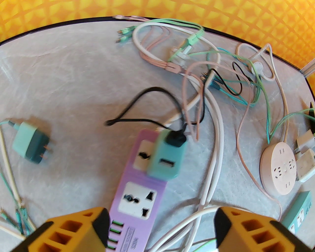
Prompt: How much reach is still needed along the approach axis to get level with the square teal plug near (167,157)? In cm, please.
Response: 4.9

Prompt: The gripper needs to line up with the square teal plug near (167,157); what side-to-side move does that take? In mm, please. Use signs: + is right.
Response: 15

